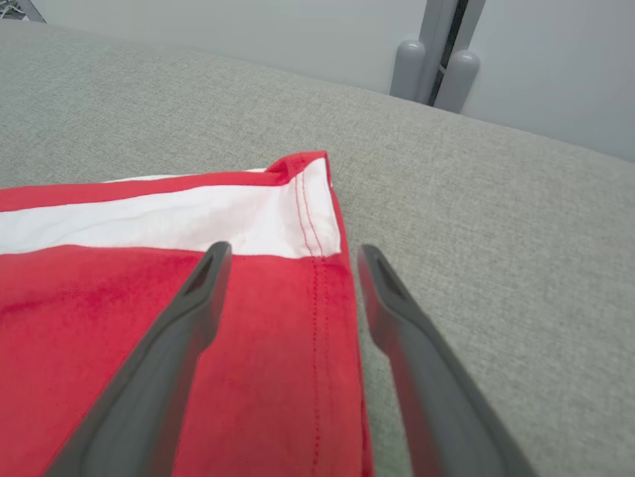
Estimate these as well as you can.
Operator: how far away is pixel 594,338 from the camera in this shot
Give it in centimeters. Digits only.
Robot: 14.0
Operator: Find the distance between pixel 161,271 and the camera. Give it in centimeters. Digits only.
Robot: 14.7
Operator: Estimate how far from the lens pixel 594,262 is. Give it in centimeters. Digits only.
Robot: 15.8
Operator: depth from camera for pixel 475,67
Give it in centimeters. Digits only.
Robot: 42.3
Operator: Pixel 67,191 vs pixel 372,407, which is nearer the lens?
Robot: pixel 372,407
